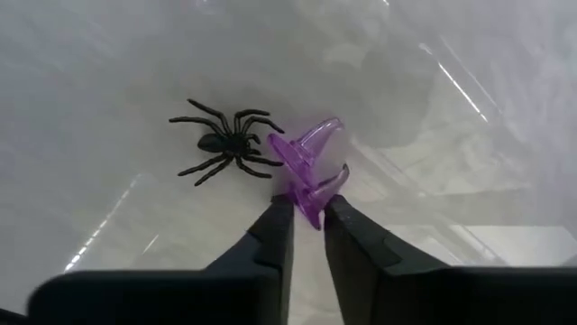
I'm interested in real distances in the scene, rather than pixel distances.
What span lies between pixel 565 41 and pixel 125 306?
0.127 meters

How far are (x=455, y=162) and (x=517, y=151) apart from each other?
2.3 cm

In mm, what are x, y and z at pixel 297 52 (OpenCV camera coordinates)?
(3, -31, 82)

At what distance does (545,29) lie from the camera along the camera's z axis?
0.085 m

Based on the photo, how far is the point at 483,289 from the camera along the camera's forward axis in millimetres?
36

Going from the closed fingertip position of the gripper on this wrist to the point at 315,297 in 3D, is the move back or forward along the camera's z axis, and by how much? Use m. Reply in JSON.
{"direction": "forward", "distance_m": 0.024}

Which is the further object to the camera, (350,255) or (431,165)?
(431,165)

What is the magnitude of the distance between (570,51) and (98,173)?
0.152 metres

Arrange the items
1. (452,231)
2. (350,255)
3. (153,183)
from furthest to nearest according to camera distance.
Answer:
(452,231), (153,183), (350,255)

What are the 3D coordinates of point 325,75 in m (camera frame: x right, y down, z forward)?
(0.012, -0.025, 0.086)

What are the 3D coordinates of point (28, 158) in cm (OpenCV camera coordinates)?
(-7.9, -0.1, 8.9)

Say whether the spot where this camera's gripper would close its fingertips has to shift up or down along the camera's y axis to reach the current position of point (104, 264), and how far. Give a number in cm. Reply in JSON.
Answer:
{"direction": "down", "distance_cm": 2.1}

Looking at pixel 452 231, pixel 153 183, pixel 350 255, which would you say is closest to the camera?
pixel 350 255

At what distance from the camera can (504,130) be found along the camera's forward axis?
0.100 m

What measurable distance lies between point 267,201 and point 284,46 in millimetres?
52

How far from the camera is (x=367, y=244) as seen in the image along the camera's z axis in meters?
0.070

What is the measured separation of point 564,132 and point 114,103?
0.149 meters

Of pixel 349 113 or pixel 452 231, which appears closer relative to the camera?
pixel 349 113

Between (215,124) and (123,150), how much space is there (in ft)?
0.099

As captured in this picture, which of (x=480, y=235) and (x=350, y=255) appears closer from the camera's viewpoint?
(x=350, y=255)

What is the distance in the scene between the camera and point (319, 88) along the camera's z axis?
88 mm

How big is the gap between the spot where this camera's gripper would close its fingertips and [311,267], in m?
0.031

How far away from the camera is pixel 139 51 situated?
0.256 ft

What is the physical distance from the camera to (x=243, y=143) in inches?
3.59

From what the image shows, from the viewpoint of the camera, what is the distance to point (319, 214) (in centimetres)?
10.9

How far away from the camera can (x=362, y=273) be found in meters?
0.070

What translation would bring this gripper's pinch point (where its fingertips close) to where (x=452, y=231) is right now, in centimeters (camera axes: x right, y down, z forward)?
(5.9, 1.0, 1.2)
